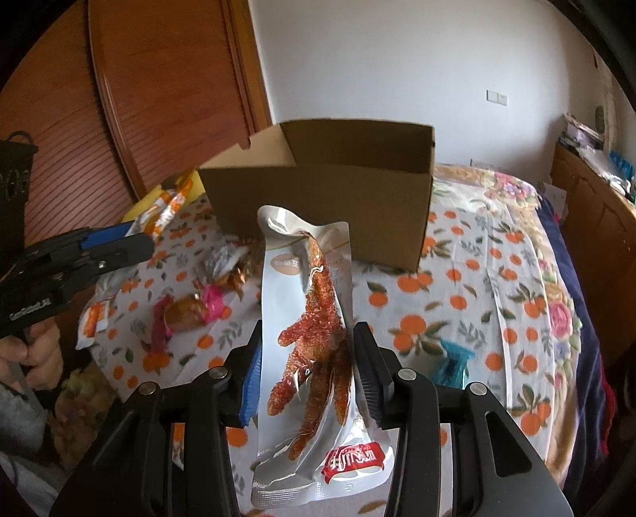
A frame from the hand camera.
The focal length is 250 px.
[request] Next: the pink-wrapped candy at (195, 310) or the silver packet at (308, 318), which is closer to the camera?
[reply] silver packet
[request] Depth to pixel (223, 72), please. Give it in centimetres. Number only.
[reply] 83.7
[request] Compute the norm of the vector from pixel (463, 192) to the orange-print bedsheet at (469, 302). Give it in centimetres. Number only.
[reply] 88.8
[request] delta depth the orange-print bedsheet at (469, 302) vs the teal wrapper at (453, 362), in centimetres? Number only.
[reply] 5.9
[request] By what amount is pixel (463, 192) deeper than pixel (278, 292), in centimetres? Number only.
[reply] 75.7
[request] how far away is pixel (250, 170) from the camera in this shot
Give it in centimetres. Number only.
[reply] 26.4
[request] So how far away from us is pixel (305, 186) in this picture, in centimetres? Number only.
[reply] 25.1
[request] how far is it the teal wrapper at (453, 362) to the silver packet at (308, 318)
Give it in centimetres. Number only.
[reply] 14.3
